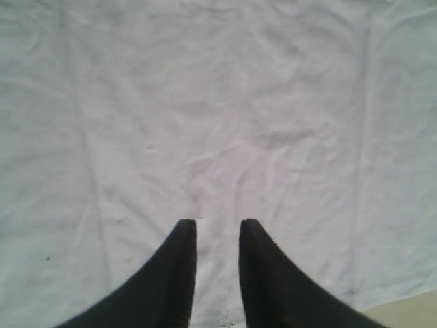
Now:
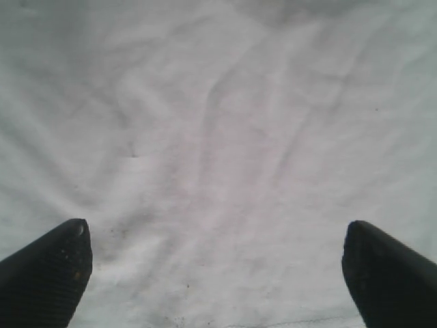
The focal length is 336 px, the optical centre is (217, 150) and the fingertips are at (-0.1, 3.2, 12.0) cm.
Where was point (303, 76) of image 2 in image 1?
[281, 171]
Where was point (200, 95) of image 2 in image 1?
[232, 183]
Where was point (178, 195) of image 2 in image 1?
[222, 237]
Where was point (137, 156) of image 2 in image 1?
[201, 218]
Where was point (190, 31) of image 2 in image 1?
[227, 153]
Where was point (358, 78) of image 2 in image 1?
[308, 169]
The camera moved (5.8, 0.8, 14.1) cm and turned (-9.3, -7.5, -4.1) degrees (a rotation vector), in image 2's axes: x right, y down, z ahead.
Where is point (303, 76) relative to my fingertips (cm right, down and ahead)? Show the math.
Match in image 1: (281, 171)
Lens distortion: small
Corrected for the turn = (281, 171) rotated by (9.3, 7.5, 4.1) degrees = (328, 122)
Disparity in y = 122 - 76 = 46 px
Pixels from centre = 122 - 150 = -28 px
Depth = (focal length · move down - pixels from centre · move ahead) / disparity = (336 · 0.8 - (-28) · 14.1) / 46 = (268.8 - (-394.8)) / 46 = 663.6 / 46 = 14.4 cm
Right of the camera = (x - centre x) · depth / focal length = (303 - 217) · 14.4 / 336 = 3.7 cm
Down from the camera = (y - centre y) · depth / focal length = (76 - 150) · 14.4 / 336 = -3.2 cm
Offset = (right, down, depth) - fingertips = (3.7, -3.2, 14.4) - (-0.1, 3.2, 12.0) = (3.8, -6.4, 2.4) cm
If I closed now, would that point be between the fingertips? no
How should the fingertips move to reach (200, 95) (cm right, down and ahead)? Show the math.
Match in image 1: (232, 183)
Lens distortion: small
Corrected for the turn = (232, 183) rotated by (9.3, 7.5, 4.1) degrees = (276, 131)
Disparity in x = 276 - 200 = 76 px
Pixels from centre = 276 - 217 = 59 px
Depth = (focal length · move right - pixels from centre · move ahead) / disparity = (336 · 5.8 - 59 · 14.1) / 76 = (1948.8 - 831.9) / 76 = 1116.9 / 76 = 14.7 cm
Right of the camera = (x - centre x) · depth / focal length = (200 - 217) · 14.7 / 336 = -0.7 cm
Down from the camera = (y - centre y) · depth / focal length = (95 - 150) · 14.7 / 336 = -2.4 cm
Offset = (right, down, depth) - fingertips = (-0.7, -2.4, 14.7) - (-0.1, 3.2, 12.0) = (-0.6, -5.6, 2.7) cm
If I closed now, would that point be between the fingertips? no
